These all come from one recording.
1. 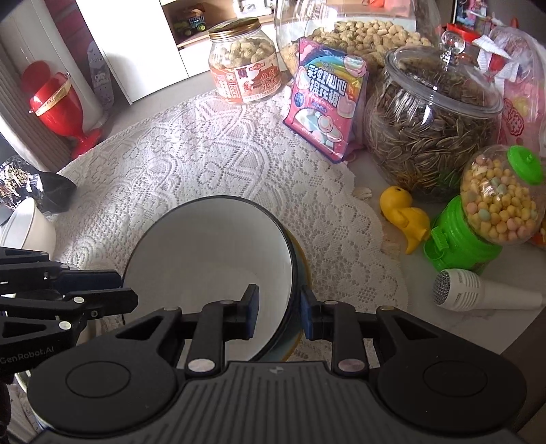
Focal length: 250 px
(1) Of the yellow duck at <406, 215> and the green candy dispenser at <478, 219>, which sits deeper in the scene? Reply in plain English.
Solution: the yellow duck
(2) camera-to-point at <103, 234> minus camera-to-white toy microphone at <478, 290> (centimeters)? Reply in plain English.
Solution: The gap is 14.1 centimeters.
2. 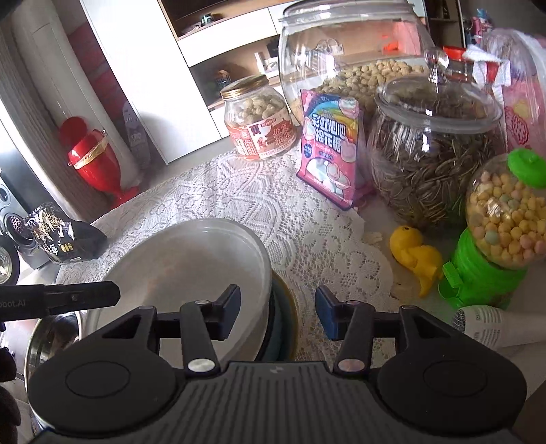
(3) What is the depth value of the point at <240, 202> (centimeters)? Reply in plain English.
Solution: Roughly 39.1 centimeters from the viewpoint.
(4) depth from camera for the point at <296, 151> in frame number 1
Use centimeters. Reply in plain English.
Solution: It's roughly 32.7 centimeters from the lens.
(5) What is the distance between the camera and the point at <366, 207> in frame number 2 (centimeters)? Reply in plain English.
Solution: I'd say 30.9 centimeters.
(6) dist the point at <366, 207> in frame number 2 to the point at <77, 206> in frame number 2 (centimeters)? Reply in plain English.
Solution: That's roughly 165.3 centimeters.
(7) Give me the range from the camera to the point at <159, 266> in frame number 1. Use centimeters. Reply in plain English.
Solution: The camera is 18.0 centimeters from the point at <159, 266> in frame number 1.
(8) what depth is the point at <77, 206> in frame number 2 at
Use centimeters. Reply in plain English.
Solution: 123.5 centimeters or so.
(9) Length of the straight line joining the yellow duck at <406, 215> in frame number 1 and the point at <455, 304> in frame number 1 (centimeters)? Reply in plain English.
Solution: The distance is about 10.1 centimeters.
